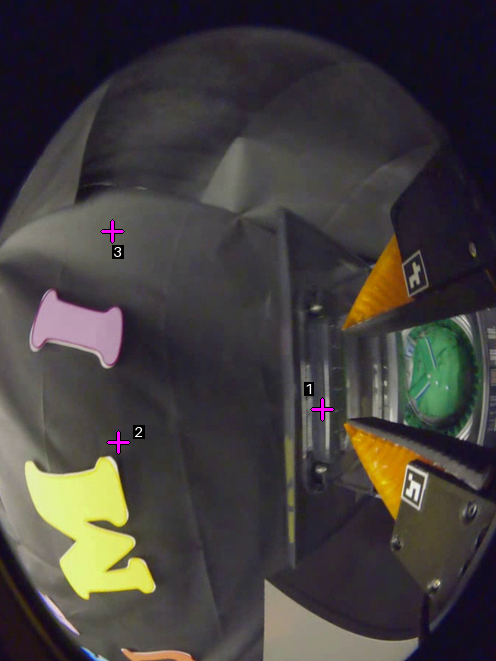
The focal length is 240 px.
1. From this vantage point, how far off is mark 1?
185 mm
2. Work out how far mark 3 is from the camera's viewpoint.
407 mm
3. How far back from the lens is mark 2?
359 mm
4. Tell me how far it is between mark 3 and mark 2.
453 mm
